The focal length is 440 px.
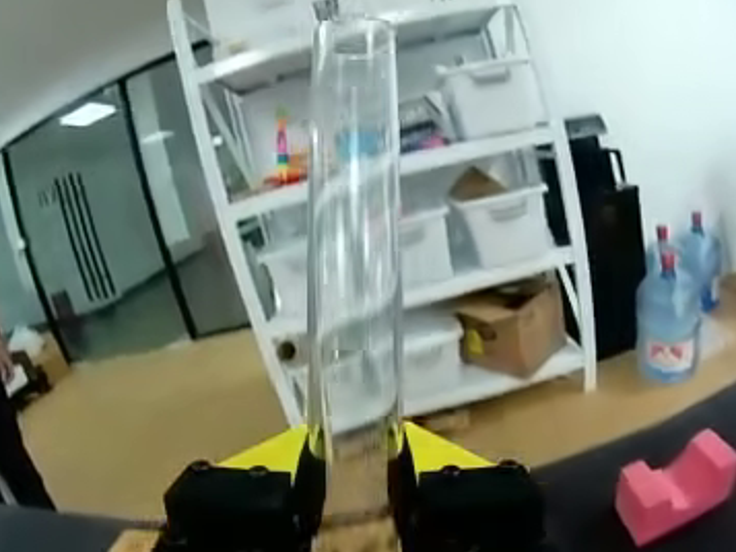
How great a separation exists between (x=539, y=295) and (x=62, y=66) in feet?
12.98

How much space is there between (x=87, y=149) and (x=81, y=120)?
0.27m

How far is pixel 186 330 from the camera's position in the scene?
343.3 cm

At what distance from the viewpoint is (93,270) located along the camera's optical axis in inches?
130.53

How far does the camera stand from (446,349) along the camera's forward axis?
1.49 meters

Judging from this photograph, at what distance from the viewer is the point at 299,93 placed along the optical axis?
5.633ft

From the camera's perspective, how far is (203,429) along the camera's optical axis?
6.637 feet

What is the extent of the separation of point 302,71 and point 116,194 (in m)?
2.37

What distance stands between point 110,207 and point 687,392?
13.035 ft

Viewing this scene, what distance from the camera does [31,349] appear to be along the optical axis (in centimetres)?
294.9

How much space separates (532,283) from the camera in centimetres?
158.2

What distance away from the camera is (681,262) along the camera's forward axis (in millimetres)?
1619

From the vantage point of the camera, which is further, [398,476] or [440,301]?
[440,301]

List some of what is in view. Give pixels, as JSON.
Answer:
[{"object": "test tube", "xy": [353, 307]}]

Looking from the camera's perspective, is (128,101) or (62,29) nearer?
(62,29)

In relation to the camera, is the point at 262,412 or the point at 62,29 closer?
the point at 262,412

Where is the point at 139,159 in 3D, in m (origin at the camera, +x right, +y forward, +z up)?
(-1.823, 3.048, 0.922)

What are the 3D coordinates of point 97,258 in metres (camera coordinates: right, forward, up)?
(-2.358, 3.289, 0.145)
